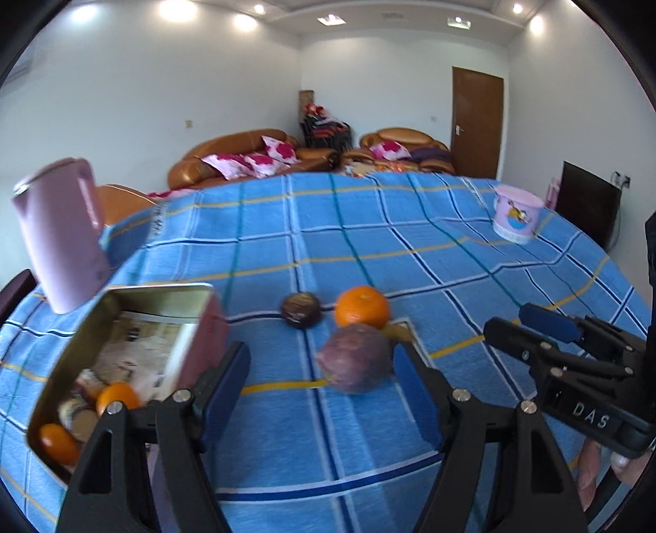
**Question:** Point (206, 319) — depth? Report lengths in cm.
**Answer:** About 17.4 cm

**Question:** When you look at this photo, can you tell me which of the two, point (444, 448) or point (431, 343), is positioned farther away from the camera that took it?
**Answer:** Point (431, 343)

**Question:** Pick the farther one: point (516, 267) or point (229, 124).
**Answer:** Point (229, 124)

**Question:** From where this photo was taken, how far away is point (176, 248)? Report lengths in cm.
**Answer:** About 31.7 cm

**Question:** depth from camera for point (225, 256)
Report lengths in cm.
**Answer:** About 32.1 cm

